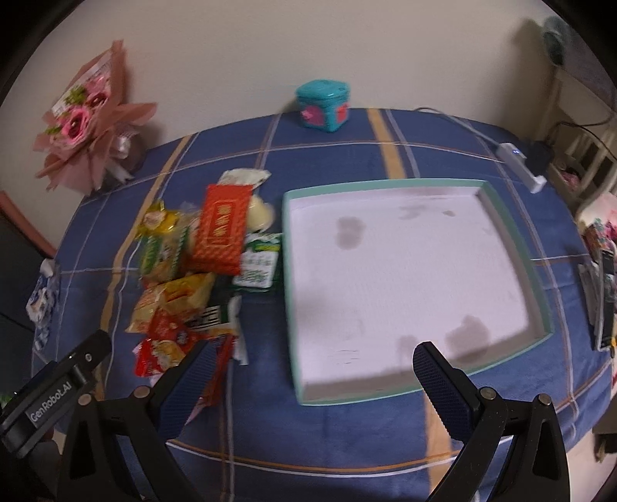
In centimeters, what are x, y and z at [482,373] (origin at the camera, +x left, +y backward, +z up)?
(-17.6, -18.2, -10.5)

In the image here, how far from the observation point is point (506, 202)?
27.3 centimetres

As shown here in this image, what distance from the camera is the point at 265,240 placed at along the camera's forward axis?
0.249m

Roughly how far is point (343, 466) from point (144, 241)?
400 mm

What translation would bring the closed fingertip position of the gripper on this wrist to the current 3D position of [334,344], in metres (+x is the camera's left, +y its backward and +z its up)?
(-0.020, -0.088, -0.032)

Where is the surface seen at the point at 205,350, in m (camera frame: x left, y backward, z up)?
(0.046, -0.091, -0.034)

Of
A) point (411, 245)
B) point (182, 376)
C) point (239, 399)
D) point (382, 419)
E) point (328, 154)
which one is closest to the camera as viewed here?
point (182, 376)

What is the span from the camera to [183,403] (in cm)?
6.8

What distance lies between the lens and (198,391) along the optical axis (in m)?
0.081

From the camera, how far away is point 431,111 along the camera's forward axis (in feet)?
1.312

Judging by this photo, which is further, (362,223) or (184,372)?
(362,223)

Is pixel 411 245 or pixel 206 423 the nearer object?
pixel 206 423

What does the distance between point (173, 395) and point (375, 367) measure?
0.596ft

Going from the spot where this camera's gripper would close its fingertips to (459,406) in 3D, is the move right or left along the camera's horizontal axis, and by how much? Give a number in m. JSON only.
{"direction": "right", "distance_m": 0.049}

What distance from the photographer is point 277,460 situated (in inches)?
6.65

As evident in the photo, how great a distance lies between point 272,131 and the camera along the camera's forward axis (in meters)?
0.397

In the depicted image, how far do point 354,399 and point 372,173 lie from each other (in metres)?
0.289

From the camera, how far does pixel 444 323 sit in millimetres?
212

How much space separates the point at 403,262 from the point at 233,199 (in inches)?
8.11

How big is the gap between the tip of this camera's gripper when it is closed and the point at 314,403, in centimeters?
8.7

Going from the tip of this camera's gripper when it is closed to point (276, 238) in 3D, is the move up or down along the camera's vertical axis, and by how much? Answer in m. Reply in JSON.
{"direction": "up", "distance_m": 0.072}

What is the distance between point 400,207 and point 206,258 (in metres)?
0.237

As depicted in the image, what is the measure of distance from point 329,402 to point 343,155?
33.6cm

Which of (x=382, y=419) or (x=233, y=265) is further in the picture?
(x=233, y=265)

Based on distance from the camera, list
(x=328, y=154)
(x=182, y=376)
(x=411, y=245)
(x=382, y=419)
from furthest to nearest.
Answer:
(x=328, y=154) → (x=411, y=245) → (x=382, y=419) → (x=182, y=376)

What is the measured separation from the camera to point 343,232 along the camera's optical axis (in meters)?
0.271

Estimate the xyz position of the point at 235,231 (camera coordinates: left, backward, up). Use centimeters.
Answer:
(8.2, -24.0, 4.2)
